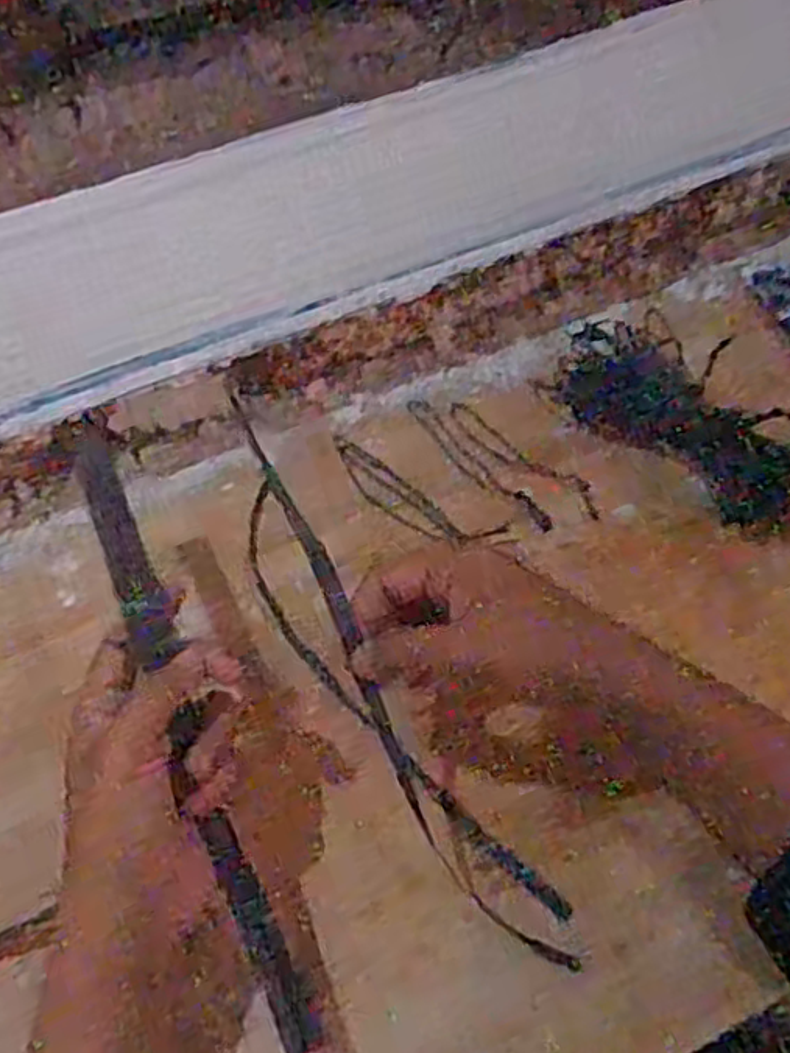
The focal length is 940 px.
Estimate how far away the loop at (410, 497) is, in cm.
52.2
